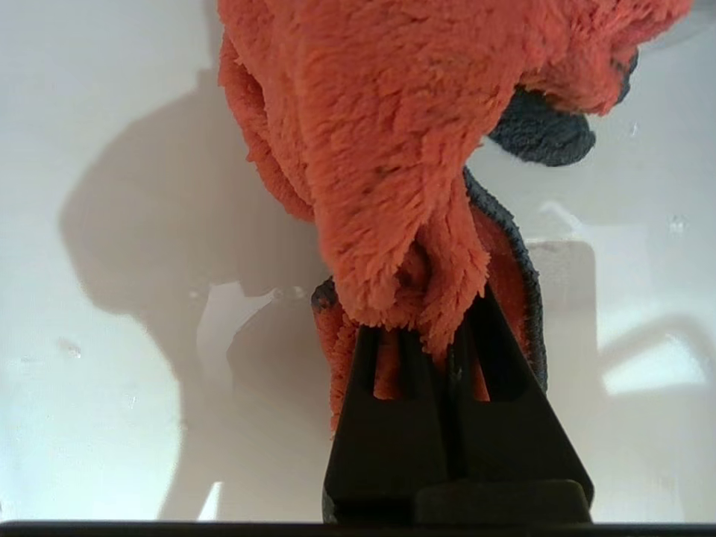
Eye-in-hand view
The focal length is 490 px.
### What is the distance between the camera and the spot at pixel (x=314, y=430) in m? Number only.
0.143

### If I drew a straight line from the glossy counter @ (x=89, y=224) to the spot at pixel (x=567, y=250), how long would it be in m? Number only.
0.141

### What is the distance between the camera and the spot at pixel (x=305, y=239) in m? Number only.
0.143

